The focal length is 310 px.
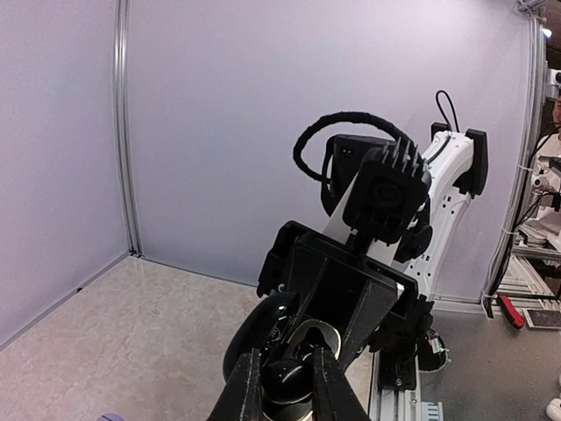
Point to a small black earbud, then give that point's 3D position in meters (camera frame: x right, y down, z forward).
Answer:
(286,380), at (0.001, 0.052, 0.085)

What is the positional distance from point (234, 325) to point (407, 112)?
0.57 meters

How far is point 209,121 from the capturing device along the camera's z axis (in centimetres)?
71.5

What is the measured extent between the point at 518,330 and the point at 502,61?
0.61m

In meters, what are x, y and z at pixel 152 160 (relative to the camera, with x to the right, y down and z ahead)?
(-0.355, -0.141, 0.799)

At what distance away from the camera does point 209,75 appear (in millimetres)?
677

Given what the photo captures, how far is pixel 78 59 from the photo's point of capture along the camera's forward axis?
0.59m

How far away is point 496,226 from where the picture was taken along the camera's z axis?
1.980ft

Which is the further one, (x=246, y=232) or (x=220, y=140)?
(x=246, y=232)

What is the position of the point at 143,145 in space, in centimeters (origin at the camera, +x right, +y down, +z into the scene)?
(-38.4, -18.3, 79.2)

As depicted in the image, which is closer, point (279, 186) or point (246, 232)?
point (279, 186)

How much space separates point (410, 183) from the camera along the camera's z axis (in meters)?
0.14

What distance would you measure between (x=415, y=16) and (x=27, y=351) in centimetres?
105.7

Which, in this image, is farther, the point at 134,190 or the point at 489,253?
the point at 134,190

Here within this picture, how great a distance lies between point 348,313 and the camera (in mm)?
151

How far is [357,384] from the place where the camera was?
47.0 centimetres

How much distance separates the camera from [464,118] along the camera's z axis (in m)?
0.55

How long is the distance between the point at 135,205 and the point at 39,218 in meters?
0.33
